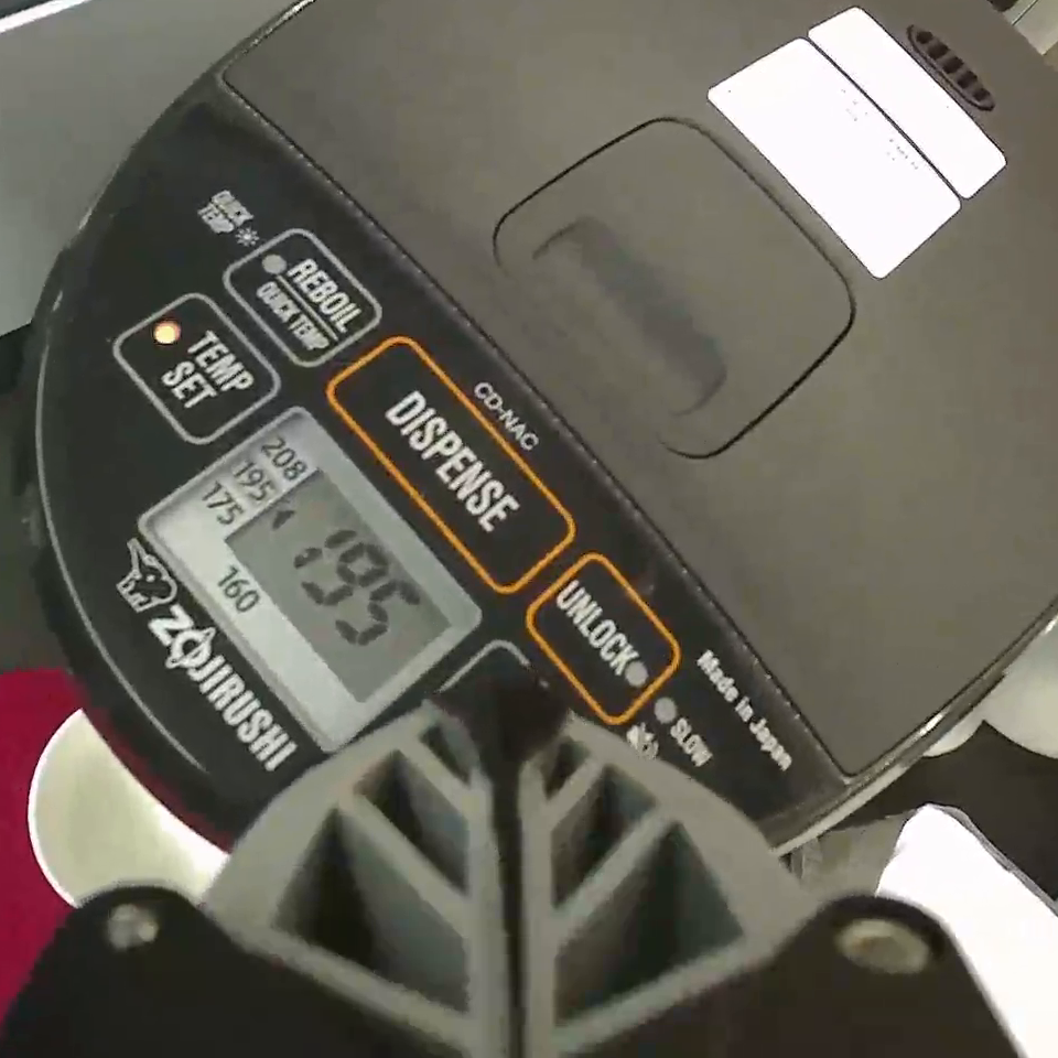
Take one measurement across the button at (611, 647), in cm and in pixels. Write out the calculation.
Physical size ≈ 2.3 cm
Edges: (555, 581), (649, 692)
Apparent size = sqrt((649 - 555)^2 + (692 - 581)^2) = 145 px
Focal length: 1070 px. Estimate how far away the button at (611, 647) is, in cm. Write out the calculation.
Distance = focal length * physical size / apparent size = 1070 * 2.3 / 145 = 17.0 cm
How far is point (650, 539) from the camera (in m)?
0.175
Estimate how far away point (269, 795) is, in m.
0.145
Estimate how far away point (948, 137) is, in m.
0.241
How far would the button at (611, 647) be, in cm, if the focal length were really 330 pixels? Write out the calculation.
Distance = focal length * physical size / apparent size = 330 * 2.3 / 145 = 5.2 cm
